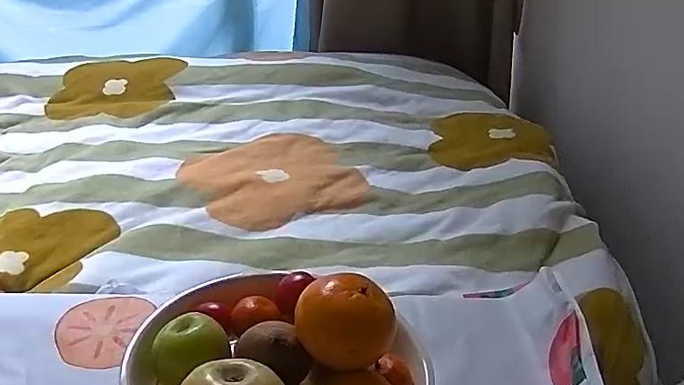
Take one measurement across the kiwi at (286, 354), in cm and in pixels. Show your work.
Actual span ~ 4.5 cm
Edge pixels: (245, 331), (309, 368)
Apparent span = sqrt((309 - 245)**2 + (368 - 331)**2) = 74 px
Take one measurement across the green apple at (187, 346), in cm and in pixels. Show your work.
Actual span ~ 5.1 cm
Edge pixels: (153, 370), (219, 324)
Apparent span = sqrt((219 - 153)**2 + (370 - 324)**2) = 80 px
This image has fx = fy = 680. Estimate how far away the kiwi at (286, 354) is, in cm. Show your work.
Distance from the camera = focal length * actual span / apparent span = 680 * 4.5 / 74 = 41.4 cm
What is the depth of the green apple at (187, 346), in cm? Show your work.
Distance from the camera = focal length * actual span / apparent span = 680 * 5.1 / 80 = 43.3 cm
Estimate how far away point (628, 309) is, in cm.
75.0
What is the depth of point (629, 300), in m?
0.76
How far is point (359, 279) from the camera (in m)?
0.40
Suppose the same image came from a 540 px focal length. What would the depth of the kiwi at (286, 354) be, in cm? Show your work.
Distance from the camera = focal length * actual span / apparent span = 540 * 4.5 / 74 = 32.8 cm
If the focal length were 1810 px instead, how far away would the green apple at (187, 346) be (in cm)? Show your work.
Distance from the camera = focal length * actual span / apparent span = 1810 * 5.1 / 80 = 115.4 cm
